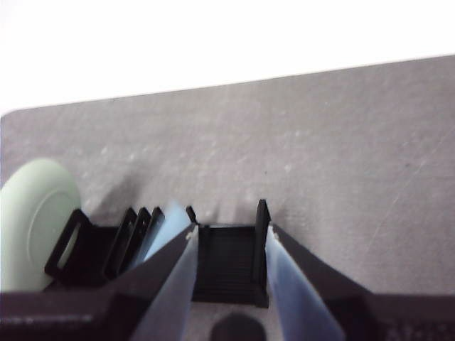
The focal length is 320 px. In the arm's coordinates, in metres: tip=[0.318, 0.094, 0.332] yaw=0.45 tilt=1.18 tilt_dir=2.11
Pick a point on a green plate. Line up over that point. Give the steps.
Green plate: at (32, 214)
Going straight down, the gripper lands: below the image
Gap right in the image ≈ -0.288 m
Gap up in the image ≈ 0.172 m
Image right, in the arm's axes = (cos(yaw), sin(yaw)) = (cos(0.45), sin(0.45)) = (0.900, 0.435)
Image up, in the arm's axes = (-sin(yaw), cos(yaw)) = (-0.435, 0.900)
Move = gap right · image right + gap up · image up = -0.288 · (0.900, 0.435) + 0.172 · (-0.435, 0.900) = (-0.334, 0.030) m
New position = tip + move = (0.318, 0.094) + (-0.334, 0.030) = (-0.016, 0.124) m
Distance to move = √((-0.334)² + 0.030²) = 0.335 m
Lined up already (within 0.02 m)? 0.335 ≥ 0.02, so no
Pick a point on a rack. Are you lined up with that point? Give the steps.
Rack: at (227, 263)
Going straight down, the gripper lands: below the image
Gap right in the image ≈ -0.066 m
Gap up in the image ≈ 0.160 m
Image right, in the arm's axes = (cos(yaw), sin(yaw)) = (cos(0.45), sin(0.45)) = (0.900, 0.435)
Image up, in the arm's axes = (-sin(yaw), cos(yaw)) = (-0.435, 0.900)
Move = gap right · image right + gap up · image up = -0.066 · (0.900, 0.435) + 0.160 · (-0.435, 0.900) = (-0.129, 0.115) m
New position = tip + move = (0.318, 0.094) + (-0.129, 0.115) = (0.189, 0.209) m
Distance to move = √((-0.129)² + 0.115²) = 0.173 m
Lined up (within 0.02 m)? 0.173 ≥ 0.02, so no
